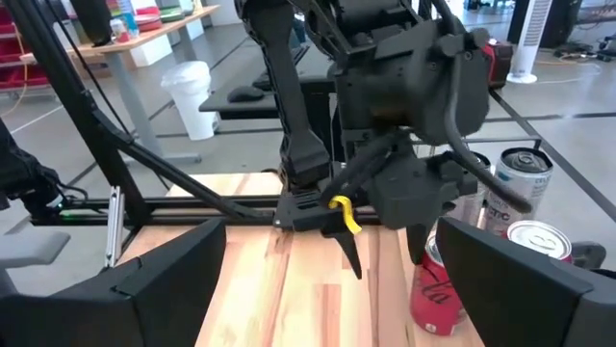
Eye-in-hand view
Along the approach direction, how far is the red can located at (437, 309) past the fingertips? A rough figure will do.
Close to 18 cm.
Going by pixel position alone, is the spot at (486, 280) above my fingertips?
No.
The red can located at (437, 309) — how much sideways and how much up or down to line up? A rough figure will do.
Roughly 14 cm right and 21 cm down.
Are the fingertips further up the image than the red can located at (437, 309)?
Yes.
